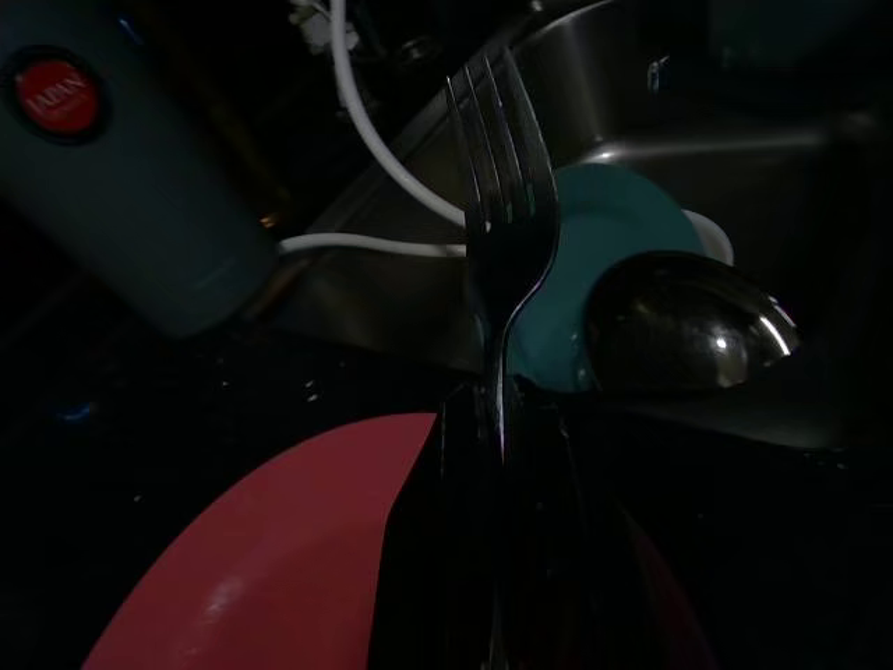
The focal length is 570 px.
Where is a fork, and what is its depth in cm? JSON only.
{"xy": [504, 157], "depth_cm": 13.0}
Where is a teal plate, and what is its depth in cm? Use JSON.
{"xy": [618, 217], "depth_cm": 38.9}
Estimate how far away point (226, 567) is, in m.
0.227
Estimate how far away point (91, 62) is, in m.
0.309
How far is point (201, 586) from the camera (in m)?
0.224
